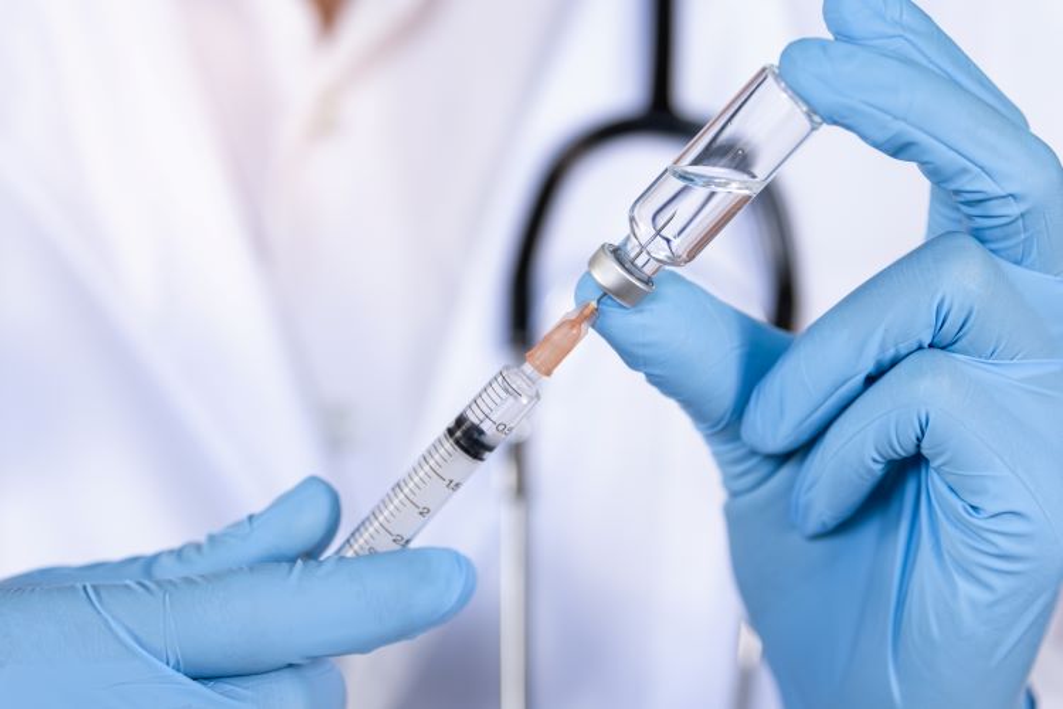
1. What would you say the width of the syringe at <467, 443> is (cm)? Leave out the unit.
1.0
